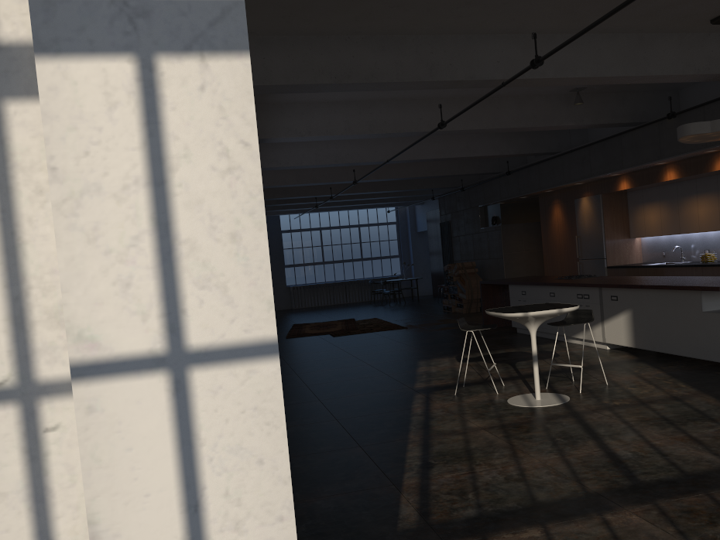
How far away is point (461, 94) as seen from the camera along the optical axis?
34.6 ft

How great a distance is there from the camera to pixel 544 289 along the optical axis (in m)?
11.2

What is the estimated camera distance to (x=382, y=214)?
27055 millimetres

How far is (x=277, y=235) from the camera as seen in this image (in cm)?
2606

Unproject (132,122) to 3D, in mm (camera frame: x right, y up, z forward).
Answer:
(-447, 289, 1373)

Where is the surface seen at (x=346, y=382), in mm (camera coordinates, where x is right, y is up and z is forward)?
(-176, -1480, 8971)

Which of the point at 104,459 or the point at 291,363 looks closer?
the point at 104,459

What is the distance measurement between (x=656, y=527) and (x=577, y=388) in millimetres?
3718

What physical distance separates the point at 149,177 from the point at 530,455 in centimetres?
437

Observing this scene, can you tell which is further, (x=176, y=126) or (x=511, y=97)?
(x=511, y=97)

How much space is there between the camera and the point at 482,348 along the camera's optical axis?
10900 mm

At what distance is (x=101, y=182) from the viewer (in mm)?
1359

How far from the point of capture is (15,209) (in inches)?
57.2

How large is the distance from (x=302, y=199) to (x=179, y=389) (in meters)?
19.5

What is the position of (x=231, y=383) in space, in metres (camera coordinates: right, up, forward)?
(-0.26, -0.23, 1.41)

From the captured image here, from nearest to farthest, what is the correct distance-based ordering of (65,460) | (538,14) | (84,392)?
(84,392) < (65,460) < (538,14)

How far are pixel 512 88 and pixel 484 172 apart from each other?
6599 mm

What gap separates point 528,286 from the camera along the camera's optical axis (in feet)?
38.7

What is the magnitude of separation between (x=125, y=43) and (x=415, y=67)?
6490 mm

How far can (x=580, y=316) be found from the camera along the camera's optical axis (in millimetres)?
7421

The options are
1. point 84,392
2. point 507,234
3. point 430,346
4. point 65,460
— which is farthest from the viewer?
point 507,234

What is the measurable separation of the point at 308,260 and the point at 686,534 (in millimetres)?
23316

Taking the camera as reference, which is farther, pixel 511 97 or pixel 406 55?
pixel 511 97
